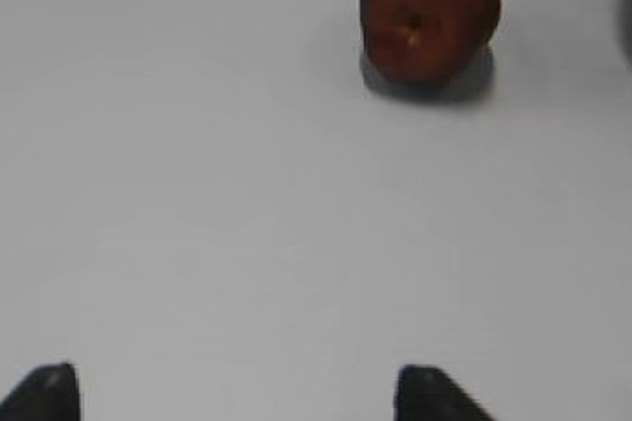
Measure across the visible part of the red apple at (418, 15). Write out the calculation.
True size ≈ 7.2 cm
Edge pixels: (359, 15), (500, 15)
Size in pixels = 500 - 359 = 141 px
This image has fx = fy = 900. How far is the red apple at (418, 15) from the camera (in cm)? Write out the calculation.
Distance from the camera = focal length × true size / size in pixels = 900 × 7.2 / 141 = 46.0 cm
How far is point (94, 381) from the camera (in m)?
0.385
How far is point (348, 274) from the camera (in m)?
0.418
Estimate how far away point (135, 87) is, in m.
0.501
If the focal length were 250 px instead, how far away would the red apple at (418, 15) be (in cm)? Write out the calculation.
Distance from the camera = focal length × true size / size in pixels = 250 × 7.2 / 141 = 12.8 cm
